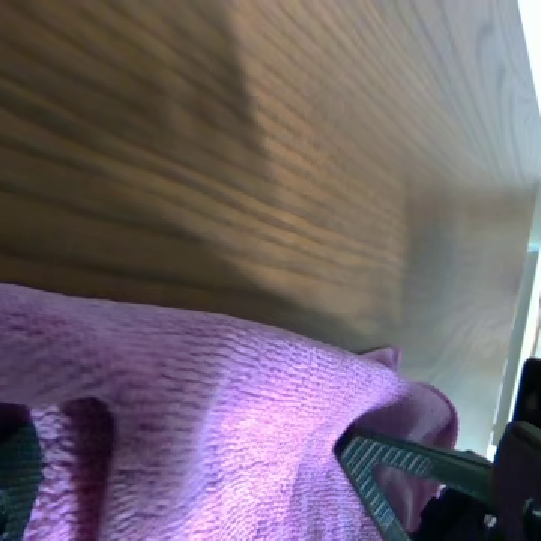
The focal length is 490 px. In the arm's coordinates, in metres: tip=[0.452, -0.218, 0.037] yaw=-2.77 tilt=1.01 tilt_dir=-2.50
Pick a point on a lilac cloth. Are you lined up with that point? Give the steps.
Lilac cloth: at (230, 397)
Going straight down, the gripper lands at: (166, 408)
Error right in the picture ~ 0.023 m
Error up in the picture ~ -0.007 m, ignoring height (the point only appears above the landing spot because of the viewpoint)
Picture right, in the arm's axes = (cos(yaw), sin(yaw)) = (cos(-2.77), sin(-2.77)) = (-0.932, -0.363)
Picture up, in the arm's axes = (-sin(yaw), cos(yaw)) = (0.363, -0.932)
Move = error right * picture right + error up * picture up = 0.023 * (-0.932, -0.363) + (-0.007) * (0.363, -0.932) = (-0.024, -0.002) m
New position = tip + move = (0.452, -0.218) + (-0.024, -0.002) = (0.428, -0.220) m
Distance to move = sqrt((-0.024)**2 + (-0.002)**2) = 0.024 m
Lined up (within 0.02 m)? 0.024 >= 0.02, so no
